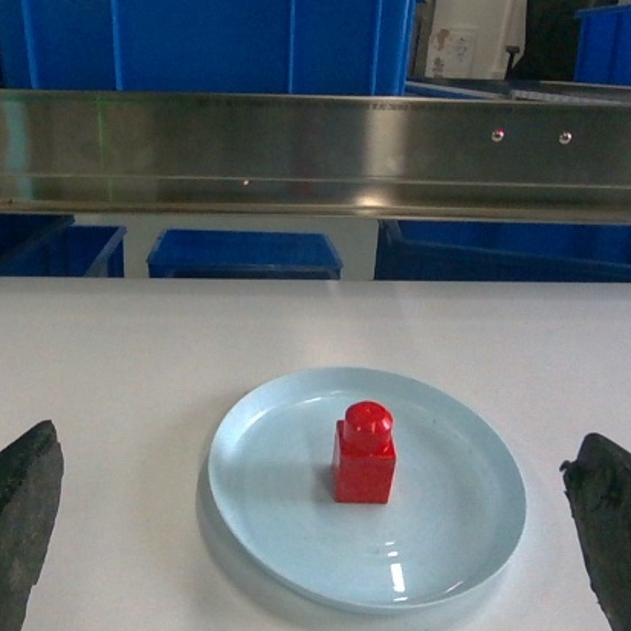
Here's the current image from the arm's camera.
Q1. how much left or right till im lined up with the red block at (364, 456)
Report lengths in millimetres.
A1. Right 46 mm.

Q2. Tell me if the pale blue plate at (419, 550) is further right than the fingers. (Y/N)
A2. Y.

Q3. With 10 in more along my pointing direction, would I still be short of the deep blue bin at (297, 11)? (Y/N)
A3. Y.

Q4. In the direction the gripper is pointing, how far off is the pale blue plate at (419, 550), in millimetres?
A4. 139 mm.

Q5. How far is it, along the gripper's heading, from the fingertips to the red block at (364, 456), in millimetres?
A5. 173 mm.

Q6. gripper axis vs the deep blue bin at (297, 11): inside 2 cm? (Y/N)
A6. N.

